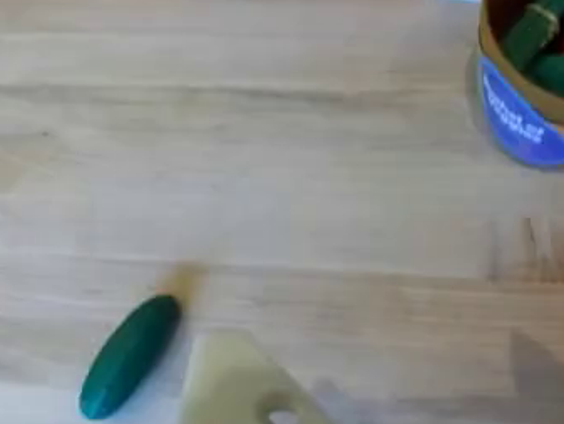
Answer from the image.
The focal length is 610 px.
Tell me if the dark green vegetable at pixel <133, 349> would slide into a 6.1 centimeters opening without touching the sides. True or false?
True.
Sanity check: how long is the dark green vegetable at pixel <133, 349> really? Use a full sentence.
A ruler laid along the dark green vegetable at pixel <133, 349> would read about 9.4 centimeters.
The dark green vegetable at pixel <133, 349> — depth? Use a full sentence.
The distance from the camera to the dark green vegetable at pixel <133, 349> is 40.4 centimeters.
